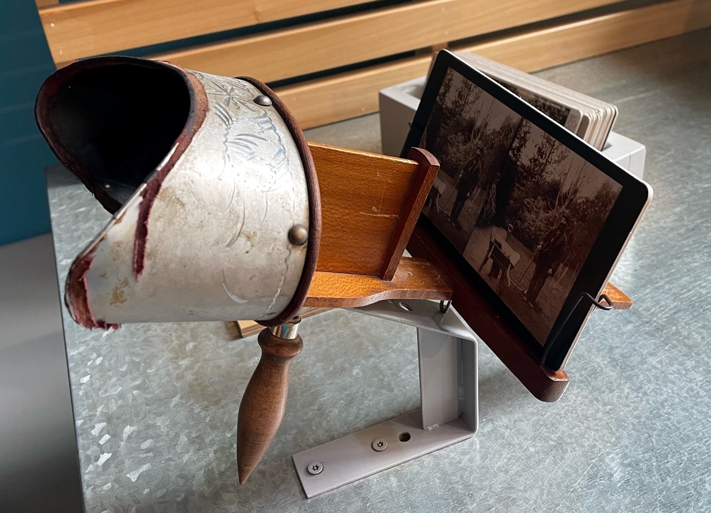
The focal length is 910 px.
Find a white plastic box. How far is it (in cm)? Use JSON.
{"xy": [408, 104], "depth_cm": 74.9}
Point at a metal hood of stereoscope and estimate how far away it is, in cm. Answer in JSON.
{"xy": [185, 193], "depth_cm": 37.6}
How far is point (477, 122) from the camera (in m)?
0.49
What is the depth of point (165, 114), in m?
0.47
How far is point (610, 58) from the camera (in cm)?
102.2
